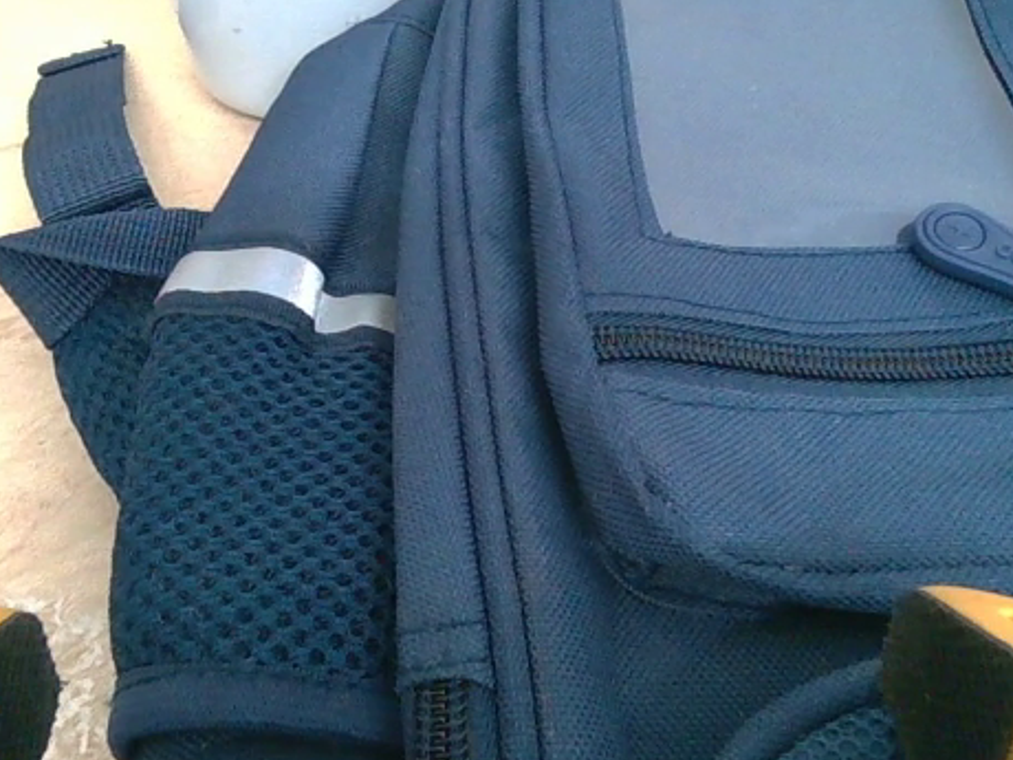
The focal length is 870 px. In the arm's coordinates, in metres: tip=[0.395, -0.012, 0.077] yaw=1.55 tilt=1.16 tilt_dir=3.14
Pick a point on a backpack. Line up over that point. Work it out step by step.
Backpack: at (580, 364)
Going straight down, the gripper lands at: (475, 698)
Gap right in the image ~ 0.016 m
Gap up in the image ~ 0.048 m
Image right, in the arm's axes = (cos(yaw), sin(yaw)) = (cos(1.55), sin(1.55)) = (0.021, 1.000)
Image up, in the arm's axes = (-sin(yaw), cos(yaw)) = (-1.000, 0.021)
Move = gap right * image right + gap up * image up = 0.016 * (0.021, 1.000) + 0.048 * (-1.000, 0.021) = (-0.048, 0.017) m
Goal = tip + move = (0.395, -0.012) + (-0.048, 0.017) = (0.347, 0.005) m
Length of the move = sqrt((-0.048)**2 + 0.017**2) = 0.051 m
Lined up already (within 0.02 m)? 0.051 >= 0.02, so no
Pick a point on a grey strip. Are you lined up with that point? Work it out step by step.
Grey strip: at (287, 276)
Going straight down, the gripper lands at: (475, 698)
Gap right in the image ~ -0.035 m
Gap up in the image ~ 0.074 m
Image right, in the arm's axes = (cos(yaw), sin(yaw)) = (cos(1.55), sin(1.55)) = (0.021, 1.000)
Image up, in the arm's axes = (-sin(yaw), cos(yaw)) = (-1.000, 0.021)
Move = gap right * image right + gap up * image up = -0.035 * (0.021, 1.000) + 0.074 * (-1.000, 0.021) = (-0.075, -0.033) m
Goal = tip + move = (0.395, -0.012) + (-0.075, -0.033) = (0.320, -0.045) m
Length of the move = sqrt((-0.075)**2 + (-0.033)**2) = 0.082 m
Lined up (within 0.02 m)? 0.082 >= 0.02, so no
